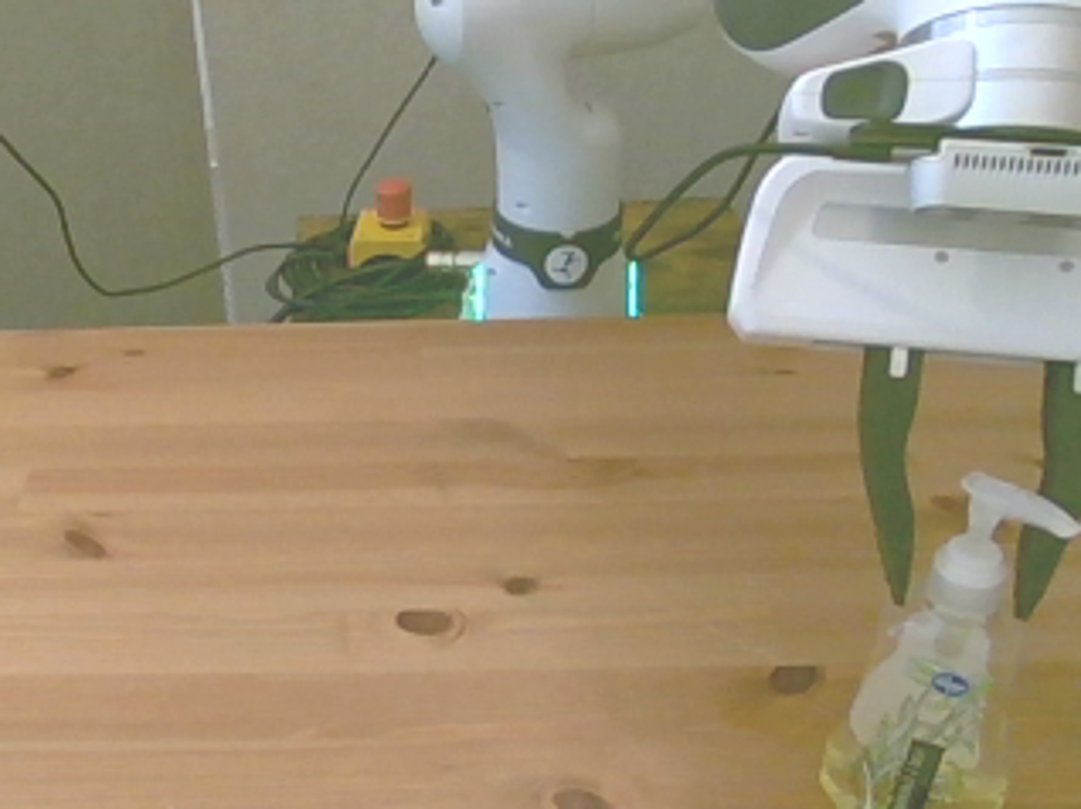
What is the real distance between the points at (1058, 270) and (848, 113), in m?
0.098
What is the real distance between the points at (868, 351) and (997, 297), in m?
0.050
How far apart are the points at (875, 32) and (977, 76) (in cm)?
7.9
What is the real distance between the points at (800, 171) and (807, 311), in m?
0.055
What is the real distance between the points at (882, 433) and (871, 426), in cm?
0.7
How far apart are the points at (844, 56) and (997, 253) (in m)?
0.123
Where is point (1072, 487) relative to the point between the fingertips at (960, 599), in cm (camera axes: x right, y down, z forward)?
3.5, -4.4, -1.7
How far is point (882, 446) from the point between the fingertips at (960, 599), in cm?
6.7
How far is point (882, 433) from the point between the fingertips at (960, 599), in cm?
7.1
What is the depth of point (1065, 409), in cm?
50.4
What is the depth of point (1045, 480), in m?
0.504
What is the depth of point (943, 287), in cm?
51.1
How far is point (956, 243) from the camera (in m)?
0.512
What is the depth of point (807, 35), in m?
0.568
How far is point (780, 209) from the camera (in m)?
0.525
